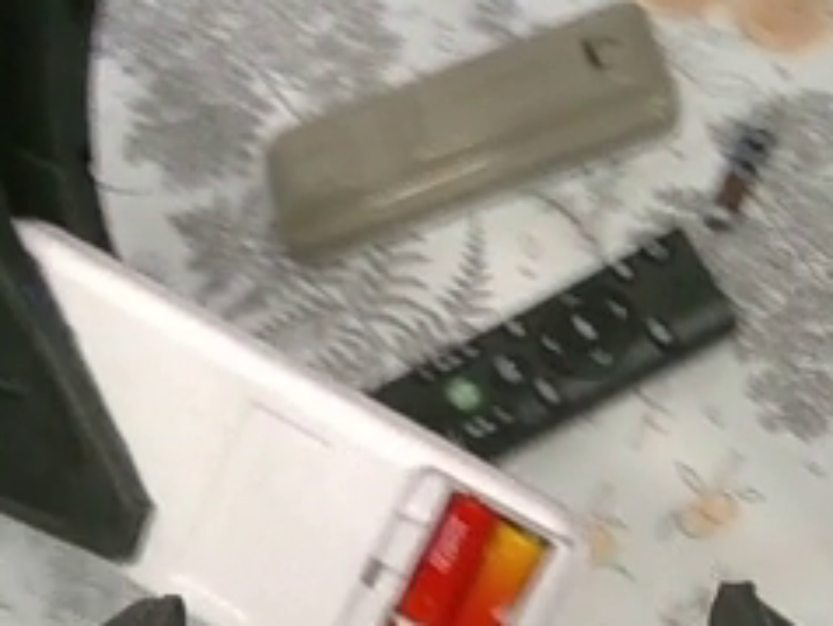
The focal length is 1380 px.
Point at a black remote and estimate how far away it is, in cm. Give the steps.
Pixel: (642, 313)
Opposite edges: (530, 309), (585, 411)
Span in the image = √((585 − 530)² + (411 − 309)²) = 116 px
Real span ≈ 3.5 cm
Depth = focal length × real span ÷ span in the image = 1380 × 3.5 ÷ 116 = 41.6 cm
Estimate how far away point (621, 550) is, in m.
0.388
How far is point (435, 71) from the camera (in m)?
0.439
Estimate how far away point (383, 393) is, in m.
0.411
